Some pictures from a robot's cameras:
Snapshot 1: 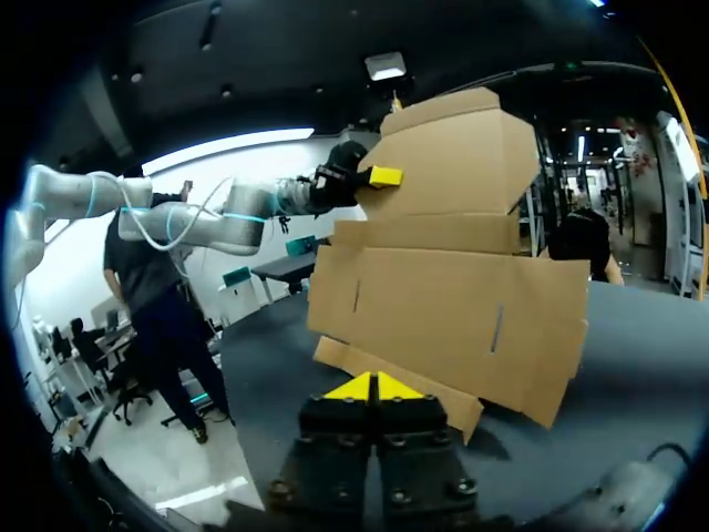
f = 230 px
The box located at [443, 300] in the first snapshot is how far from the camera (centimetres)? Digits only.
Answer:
23.7
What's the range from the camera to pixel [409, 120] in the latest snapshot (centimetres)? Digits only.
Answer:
26.9
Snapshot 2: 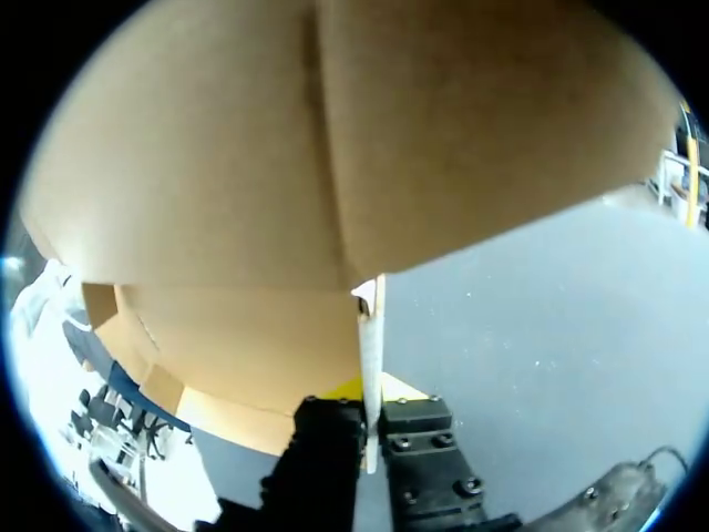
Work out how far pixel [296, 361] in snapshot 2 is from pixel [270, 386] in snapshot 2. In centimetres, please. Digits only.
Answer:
4.0
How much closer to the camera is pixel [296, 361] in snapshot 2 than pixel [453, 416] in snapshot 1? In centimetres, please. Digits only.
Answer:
8.7
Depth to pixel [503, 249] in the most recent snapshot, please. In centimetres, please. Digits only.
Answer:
28.8
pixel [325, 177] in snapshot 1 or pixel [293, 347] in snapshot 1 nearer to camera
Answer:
pixel [325, 177] in snapshot 1
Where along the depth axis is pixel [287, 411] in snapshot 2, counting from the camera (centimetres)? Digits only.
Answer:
14.8
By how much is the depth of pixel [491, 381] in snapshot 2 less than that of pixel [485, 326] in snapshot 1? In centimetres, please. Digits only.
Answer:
3.1
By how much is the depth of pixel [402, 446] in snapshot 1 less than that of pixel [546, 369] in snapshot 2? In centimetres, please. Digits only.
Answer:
8.8
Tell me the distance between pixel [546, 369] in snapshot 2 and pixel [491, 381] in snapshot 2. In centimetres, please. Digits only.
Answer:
5.4
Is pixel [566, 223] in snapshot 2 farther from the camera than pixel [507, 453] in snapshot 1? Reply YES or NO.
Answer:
YES.
